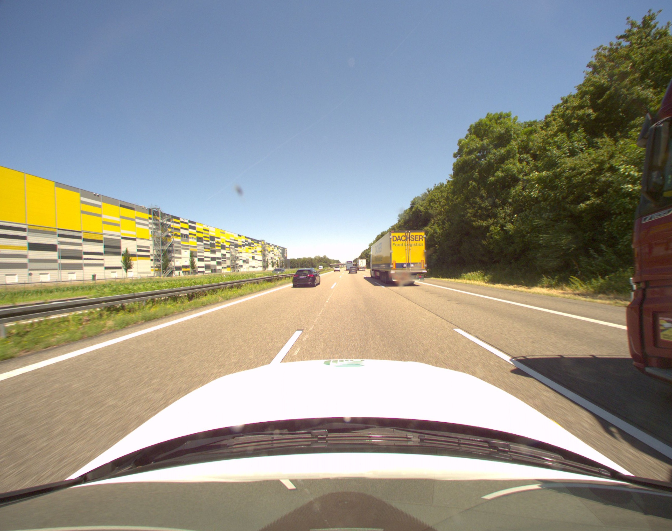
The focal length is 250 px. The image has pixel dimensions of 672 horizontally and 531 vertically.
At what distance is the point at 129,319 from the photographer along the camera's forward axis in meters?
7.25

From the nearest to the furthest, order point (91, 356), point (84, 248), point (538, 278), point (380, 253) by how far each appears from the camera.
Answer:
point (91, 356)
point (538, 278)
point (380, 253)
point (84, 248)

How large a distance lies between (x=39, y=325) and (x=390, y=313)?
9.50 m

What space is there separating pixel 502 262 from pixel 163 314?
80.6ft

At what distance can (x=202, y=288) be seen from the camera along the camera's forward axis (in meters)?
13.2

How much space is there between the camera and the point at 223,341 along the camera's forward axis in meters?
5.33

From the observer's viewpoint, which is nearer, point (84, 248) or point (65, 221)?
point (65, 221)

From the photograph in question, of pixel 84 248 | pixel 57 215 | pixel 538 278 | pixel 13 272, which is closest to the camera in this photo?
pixel 538 278

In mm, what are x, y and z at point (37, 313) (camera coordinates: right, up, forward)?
(-7488, -1214, 6214)

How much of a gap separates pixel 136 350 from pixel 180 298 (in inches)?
286

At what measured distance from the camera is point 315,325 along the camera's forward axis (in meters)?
6.49

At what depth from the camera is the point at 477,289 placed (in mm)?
14731

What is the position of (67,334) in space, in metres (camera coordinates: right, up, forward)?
(-6.16, -1.57, 5.67)

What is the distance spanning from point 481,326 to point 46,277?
101815 mm

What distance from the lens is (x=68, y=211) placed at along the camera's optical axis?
2873 inches

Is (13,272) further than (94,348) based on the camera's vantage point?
Yes

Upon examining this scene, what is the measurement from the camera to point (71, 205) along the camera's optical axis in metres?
74.0

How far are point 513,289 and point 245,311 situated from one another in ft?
47.0

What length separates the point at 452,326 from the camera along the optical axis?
614 cm

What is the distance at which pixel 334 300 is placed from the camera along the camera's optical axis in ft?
37.3

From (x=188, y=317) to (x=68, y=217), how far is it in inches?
3924

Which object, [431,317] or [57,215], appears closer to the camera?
[431,317]

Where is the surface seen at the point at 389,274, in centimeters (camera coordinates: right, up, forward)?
(380, -80, 1961)
